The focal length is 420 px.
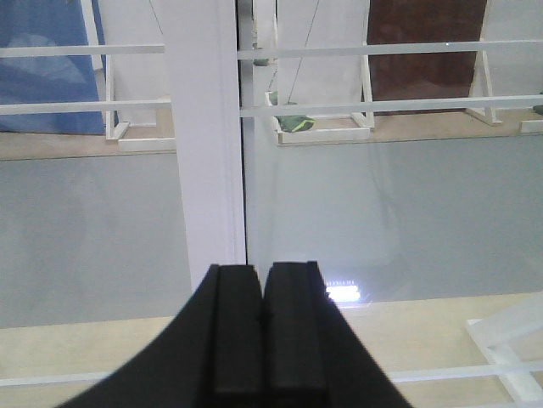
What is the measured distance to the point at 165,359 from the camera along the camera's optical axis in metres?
0.081

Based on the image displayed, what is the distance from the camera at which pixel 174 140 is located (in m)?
0.526

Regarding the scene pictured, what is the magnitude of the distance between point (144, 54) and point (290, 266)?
1.418ft

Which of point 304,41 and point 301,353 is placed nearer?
point 301,353

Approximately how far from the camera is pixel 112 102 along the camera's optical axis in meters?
0.515

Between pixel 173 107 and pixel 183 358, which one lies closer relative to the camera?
pixel 183 358

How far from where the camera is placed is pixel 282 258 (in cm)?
63.8

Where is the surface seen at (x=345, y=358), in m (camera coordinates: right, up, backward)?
(0.015, -0.032, -0.078)

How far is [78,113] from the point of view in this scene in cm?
52.1

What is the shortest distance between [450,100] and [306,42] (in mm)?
183

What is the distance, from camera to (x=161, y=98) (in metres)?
0.497

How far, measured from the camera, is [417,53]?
0.477 meters

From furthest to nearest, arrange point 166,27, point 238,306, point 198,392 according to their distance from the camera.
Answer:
point 166,27, point 238,306, point 198,392

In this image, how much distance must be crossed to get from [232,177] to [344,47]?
199mm

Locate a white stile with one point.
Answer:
(208, 153)

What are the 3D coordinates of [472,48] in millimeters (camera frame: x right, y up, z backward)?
(237, 154, -478)

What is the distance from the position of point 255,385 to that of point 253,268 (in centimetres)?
3.9

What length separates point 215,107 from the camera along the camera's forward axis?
0.478m
